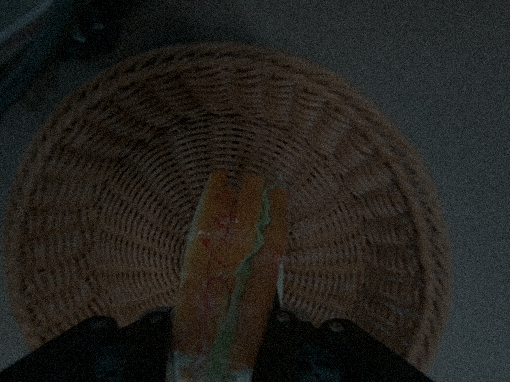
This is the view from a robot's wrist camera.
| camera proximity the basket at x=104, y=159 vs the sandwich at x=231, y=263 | The sandwich |
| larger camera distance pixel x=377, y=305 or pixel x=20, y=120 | Pixel x=20, y=120 |
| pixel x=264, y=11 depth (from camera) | 0.222 m |
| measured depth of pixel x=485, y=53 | 0.211 m |
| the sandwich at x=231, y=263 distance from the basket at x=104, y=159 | 0.152 m |
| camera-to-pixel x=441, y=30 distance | 0.212 m |
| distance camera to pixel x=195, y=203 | 0.235 m |
